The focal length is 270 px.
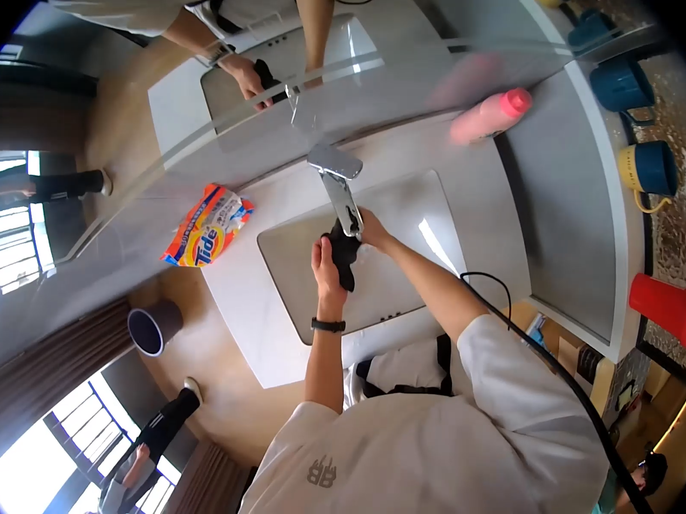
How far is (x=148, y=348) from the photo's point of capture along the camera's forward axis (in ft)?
4.083

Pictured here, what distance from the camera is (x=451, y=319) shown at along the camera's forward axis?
0.398 m

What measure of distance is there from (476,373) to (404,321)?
0.321m

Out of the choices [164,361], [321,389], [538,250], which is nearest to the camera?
[321,389]

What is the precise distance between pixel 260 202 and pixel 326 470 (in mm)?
530

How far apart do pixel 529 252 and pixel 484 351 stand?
40.9 cm

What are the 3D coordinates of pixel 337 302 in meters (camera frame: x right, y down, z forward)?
(-0.010, 0.085, 0.489)

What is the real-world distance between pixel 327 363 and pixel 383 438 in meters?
0.173

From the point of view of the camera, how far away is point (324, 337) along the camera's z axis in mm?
454

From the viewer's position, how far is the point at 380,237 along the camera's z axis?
55.4cm

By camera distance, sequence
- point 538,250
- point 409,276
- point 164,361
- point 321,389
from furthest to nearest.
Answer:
point 164,361 → point 538,250 → point 409,276 → point 321,389

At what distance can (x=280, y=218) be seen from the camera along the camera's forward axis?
582mm

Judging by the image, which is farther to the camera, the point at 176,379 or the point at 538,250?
the point at 176,379

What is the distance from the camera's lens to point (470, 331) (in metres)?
0.325

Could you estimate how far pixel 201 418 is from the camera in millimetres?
1615

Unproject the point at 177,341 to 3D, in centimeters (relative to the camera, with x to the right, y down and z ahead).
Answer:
(-115.3, 56.9, 150.1)

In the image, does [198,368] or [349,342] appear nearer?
[349,342]

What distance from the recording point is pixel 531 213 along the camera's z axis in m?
0.544

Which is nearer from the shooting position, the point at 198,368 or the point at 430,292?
the point at 430,292

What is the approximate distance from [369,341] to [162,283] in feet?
4.846

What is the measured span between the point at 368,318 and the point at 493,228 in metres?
0.421

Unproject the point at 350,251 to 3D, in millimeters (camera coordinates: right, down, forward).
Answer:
(16, -12, 540)

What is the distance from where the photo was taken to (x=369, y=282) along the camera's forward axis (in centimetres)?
74.6
